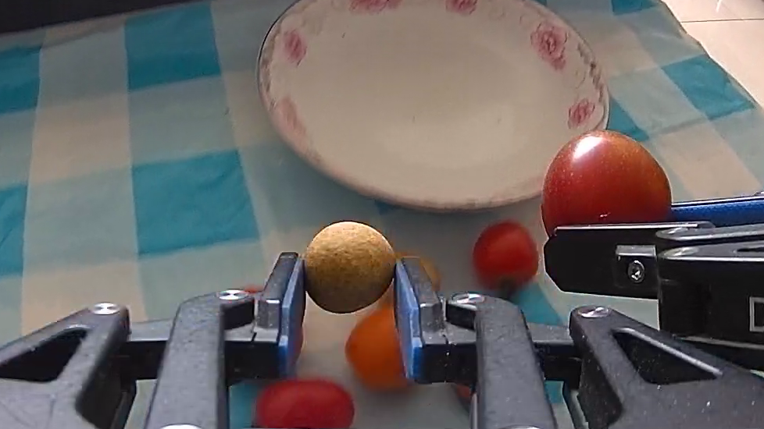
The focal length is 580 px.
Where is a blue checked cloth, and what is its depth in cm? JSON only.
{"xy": [33, 178], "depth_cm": 26.7}
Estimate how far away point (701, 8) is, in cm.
103.8
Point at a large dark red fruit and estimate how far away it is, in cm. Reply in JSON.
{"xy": [602, 178], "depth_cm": 15.5}
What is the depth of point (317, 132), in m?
0.283
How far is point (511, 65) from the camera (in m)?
0.331
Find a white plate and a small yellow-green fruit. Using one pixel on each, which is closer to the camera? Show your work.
White plate: pixel (429, 90), depth ~ 32.0 cm
Small yellow-green fruit: pixel (351, 262), depth ~ 14.5 cm
Compare the depths: 14.5 < 32.0
Closer: small yellow-green fruit
